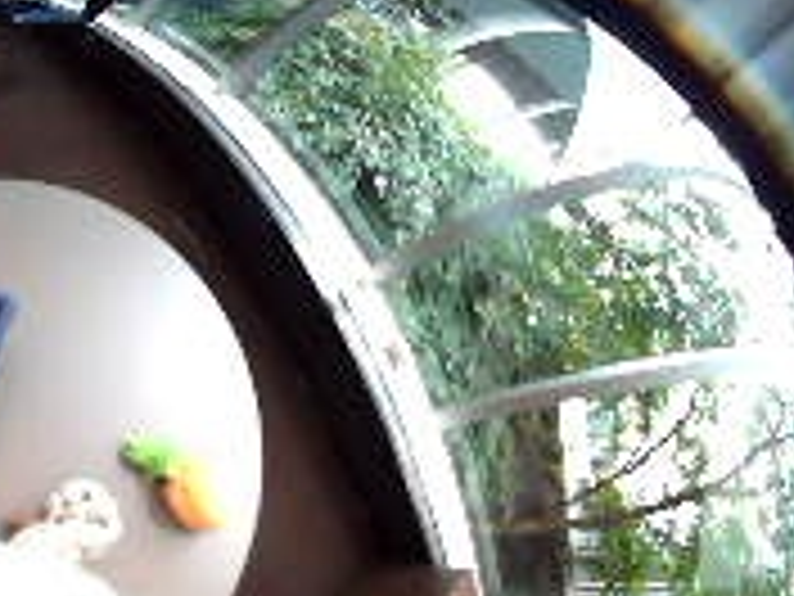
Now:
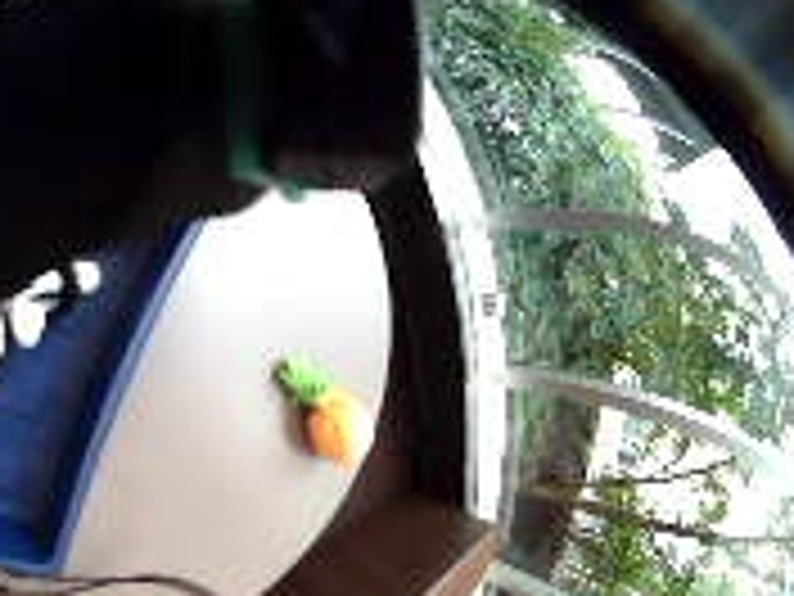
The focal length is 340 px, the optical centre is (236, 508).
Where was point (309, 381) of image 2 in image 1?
[152, 453]
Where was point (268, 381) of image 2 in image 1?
[115, 465]
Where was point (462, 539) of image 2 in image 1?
[436, 595]
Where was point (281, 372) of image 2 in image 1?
[126, 452]
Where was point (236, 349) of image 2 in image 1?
[65, 444]
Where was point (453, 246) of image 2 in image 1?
[344, 319]
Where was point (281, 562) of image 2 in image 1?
out of view
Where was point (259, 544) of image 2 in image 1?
out of view
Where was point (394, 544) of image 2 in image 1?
out of view
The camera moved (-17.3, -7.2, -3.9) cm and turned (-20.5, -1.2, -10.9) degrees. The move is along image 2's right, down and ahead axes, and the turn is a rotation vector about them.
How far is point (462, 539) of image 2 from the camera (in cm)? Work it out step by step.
Same point in image 1: (436, 595)
Lens distortion: too large to triangulate
Depth ≈ 108.6 cm
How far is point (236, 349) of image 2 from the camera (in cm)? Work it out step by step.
Same point in image 1: (65, 444)
Lens distortion: too large to triangulate
Depth ≈ 40.3 cm
